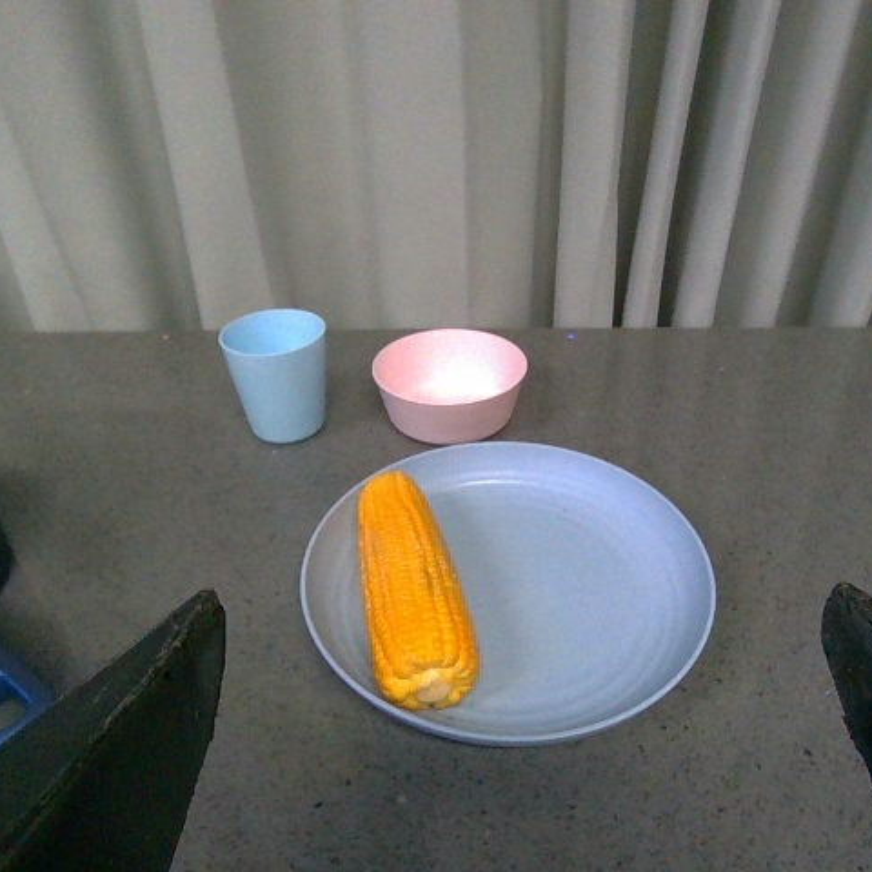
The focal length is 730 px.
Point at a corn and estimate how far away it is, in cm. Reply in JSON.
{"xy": [422, 640], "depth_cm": 33.4}
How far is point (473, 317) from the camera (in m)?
0.709
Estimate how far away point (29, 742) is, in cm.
6.9
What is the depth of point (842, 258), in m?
0.695
